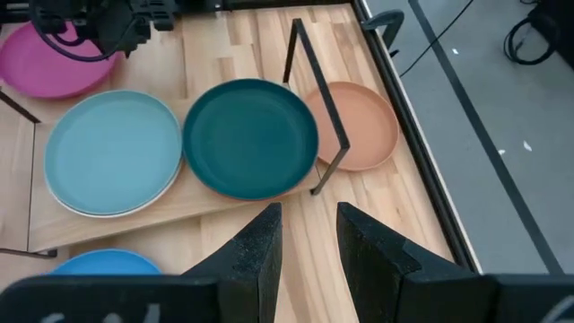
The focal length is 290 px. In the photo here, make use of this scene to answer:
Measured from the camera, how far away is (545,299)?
3.4cm

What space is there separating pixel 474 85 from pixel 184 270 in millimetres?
1985

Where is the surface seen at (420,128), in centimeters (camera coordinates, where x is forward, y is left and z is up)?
(56.0, -26.0, 6.6)

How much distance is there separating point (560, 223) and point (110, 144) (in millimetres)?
1959

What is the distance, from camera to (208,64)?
0.578 metres

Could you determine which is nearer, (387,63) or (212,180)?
(212,180)

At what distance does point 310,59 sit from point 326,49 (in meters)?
0.277

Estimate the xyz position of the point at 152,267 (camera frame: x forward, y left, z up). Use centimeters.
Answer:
(39.6, 18.1, -14.3)

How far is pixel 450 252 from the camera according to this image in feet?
1.555

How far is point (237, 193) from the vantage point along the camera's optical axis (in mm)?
391

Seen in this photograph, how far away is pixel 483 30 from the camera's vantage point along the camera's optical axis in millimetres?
1996

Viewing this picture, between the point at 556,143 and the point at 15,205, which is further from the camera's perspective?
the point at 556,143

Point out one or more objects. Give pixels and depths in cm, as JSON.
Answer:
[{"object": "dark teal plate", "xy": [251, 137], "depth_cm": 42.8}]

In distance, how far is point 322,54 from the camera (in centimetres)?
62.0

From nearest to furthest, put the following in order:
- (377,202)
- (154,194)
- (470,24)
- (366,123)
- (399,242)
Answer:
(399,242) < (154,194) < (377,202) < (366,123) < (470,24)

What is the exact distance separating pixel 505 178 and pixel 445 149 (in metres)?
0.338

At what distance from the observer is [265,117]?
44.0cm

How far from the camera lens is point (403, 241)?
73 mm
